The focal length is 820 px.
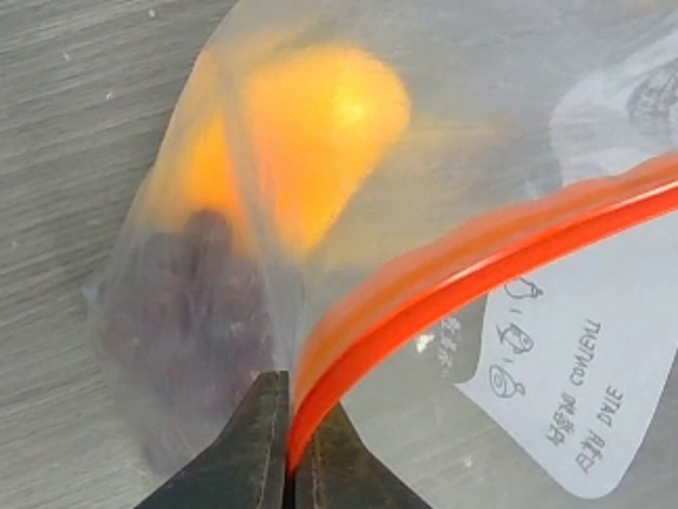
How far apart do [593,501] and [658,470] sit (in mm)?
40

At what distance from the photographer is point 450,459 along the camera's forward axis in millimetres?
395

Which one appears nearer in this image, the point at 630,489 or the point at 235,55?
the point at 235,55

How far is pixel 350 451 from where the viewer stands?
0.105 metres

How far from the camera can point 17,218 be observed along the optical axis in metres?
0.350

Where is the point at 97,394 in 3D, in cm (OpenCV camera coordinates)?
(-10.6, 6.2, 35.4)

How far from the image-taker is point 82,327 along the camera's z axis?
0.354m

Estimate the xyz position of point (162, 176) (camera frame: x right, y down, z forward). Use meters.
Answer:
(-0.079, -0.034, 0.363)

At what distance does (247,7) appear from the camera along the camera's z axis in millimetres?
382

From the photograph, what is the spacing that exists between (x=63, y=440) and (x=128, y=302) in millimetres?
66

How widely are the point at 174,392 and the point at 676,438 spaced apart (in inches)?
10.30

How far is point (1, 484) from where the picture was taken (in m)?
0.340

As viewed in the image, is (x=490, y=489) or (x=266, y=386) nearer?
(x=266, y=386)

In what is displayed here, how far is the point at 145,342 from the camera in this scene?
35.6 cm

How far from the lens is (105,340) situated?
356 mm

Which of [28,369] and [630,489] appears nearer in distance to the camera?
[28,369]

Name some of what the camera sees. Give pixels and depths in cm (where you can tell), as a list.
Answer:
- red-orange zipper (572,210)
- bag (635,107)
- grapes (185,327): 34.6 cm

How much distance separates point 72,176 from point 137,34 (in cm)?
7.1
